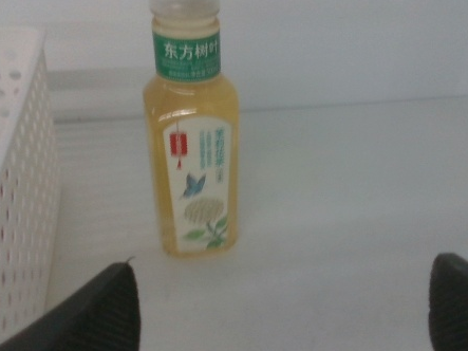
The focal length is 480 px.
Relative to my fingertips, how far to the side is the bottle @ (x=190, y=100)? It's 0.051m left.
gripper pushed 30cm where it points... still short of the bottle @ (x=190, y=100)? No.
